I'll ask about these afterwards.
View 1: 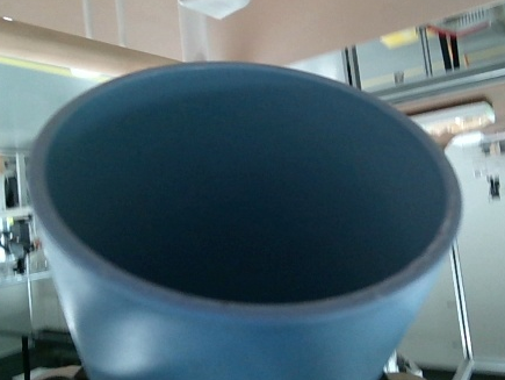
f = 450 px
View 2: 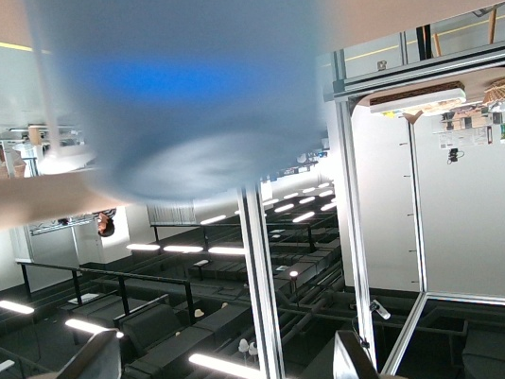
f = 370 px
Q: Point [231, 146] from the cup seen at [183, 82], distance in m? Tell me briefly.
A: I get 0.029 m.
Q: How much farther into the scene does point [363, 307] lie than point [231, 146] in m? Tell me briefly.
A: Depth difference is 1.182 m.
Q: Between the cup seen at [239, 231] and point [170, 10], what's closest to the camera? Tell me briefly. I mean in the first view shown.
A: It looks like the cup seen at [239, 231] is nearer.
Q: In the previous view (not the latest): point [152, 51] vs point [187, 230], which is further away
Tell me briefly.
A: Point [152, 51] is the farther one.
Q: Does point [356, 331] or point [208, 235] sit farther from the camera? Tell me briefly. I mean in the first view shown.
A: point [208, 235]
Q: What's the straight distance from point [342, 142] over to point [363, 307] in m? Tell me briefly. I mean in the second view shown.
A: Around 0.602 m.
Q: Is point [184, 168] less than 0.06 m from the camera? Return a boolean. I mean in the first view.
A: false
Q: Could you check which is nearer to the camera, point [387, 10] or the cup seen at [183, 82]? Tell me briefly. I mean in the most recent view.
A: The cup seen at [183, 82], by the look of it.
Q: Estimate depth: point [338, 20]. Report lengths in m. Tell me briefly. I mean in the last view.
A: Roughly 0.484 m.
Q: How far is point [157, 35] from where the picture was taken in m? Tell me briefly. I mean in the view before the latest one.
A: It's roughly 0.589 m from the lens.
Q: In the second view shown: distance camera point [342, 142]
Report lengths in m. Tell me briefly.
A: About 1.264 m.
